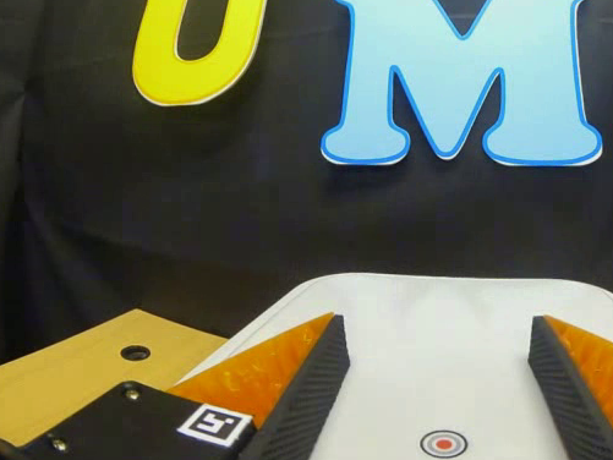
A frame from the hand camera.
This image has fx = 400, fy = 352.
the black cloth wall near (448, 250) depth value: 0.460 meters
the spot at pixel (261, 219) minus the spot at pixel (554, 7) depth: 0.233 meters
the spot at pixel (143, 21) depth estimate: 0.551 meters
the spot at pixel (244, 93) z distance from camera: 0.510 meters
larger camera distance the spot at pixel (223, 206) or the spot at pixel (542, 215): the spot at pixel (223, 206)
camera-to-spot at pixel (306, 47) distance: 0.461 meters
